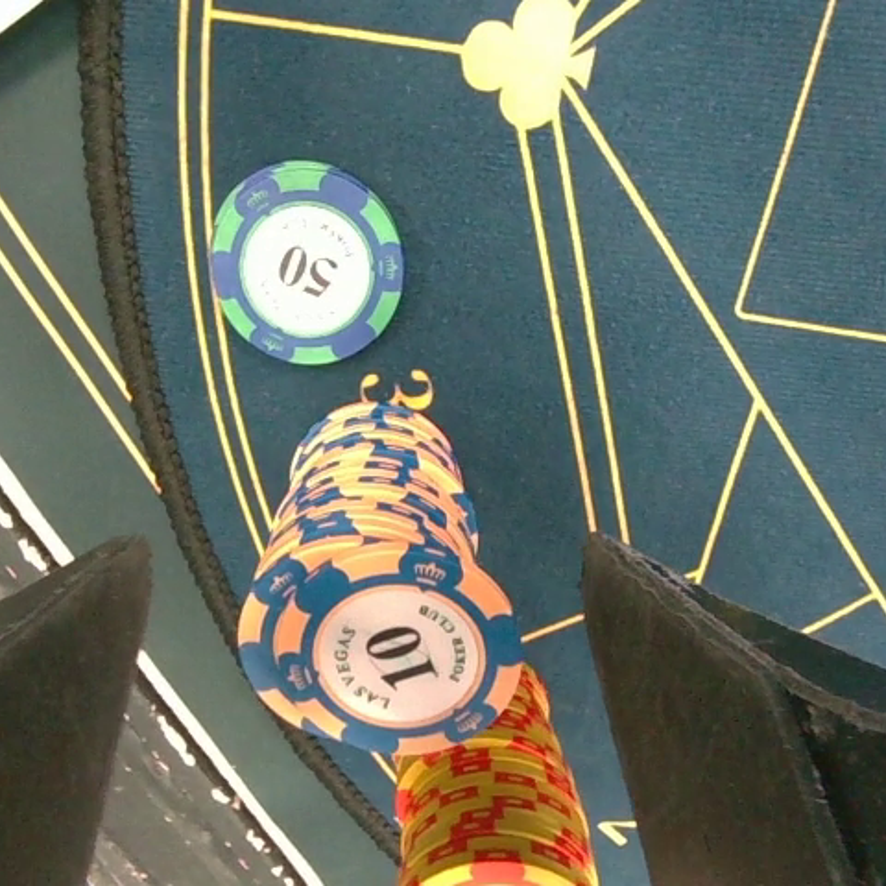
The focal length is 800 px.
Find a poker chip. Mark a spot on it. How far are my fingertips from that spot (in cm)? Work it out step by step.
Where the fingertips would meet: pixel (359, 596), depth ≈ 14.8 cm
Poker chip: pixel (307, 250), depth ≈ 16.3 cm
Forward = object depth - fingertip depth = 16.3 - 14.8 = 1.5 cm
Right of the fingertips ≈ -1.1 cm
Down from the fingertips ≈ -6.8 cm
Total distance = √(forward² + right² + down²) = √(1.5² + (-1.1)² + (-6.8)²) = 7.0 cm
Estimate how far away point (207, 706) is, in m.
0.228
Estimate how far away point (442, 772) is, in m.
0.173
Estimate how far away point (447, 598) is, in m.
0.125
